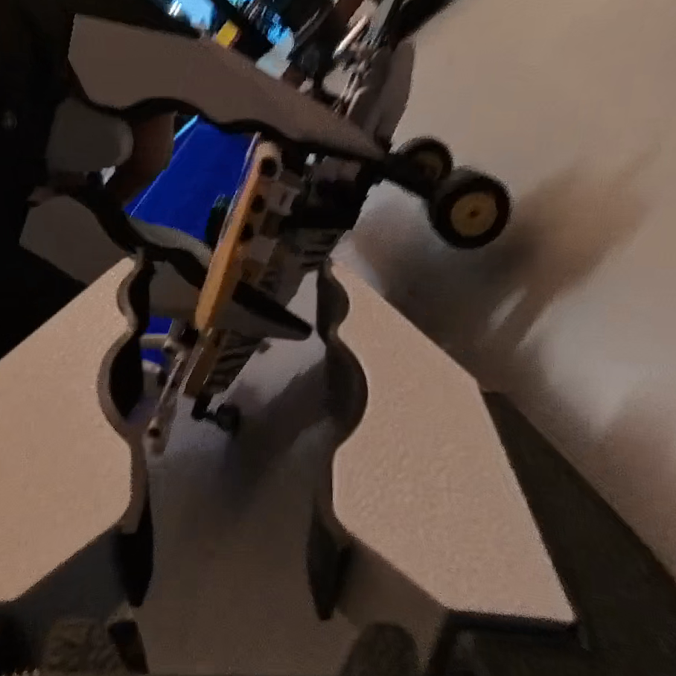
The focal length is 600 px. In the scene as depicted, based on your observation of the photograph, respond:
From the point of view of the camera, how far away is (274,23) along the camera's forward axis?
10.519 feet

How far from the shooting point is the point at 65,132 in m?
0.190

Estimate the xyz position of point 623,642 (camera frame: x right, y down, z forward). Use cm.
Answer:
(2.7, 3.0, 6.7)

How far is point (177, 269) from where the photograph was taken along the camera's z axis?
0.188 metres

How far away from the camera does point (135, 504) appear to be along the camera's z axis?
71 millimetres

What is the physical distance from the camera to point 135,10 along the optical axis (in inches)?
6.53

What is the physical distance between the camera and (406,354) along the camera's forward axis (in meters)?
0.103

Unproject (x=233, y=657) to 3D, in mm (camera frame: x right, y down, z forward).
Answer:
(-43, 120, 229)

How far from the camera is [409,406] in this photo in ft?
0.304

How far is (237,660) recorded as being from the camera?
0.225 meters

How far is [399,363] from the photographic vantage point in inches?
3.98
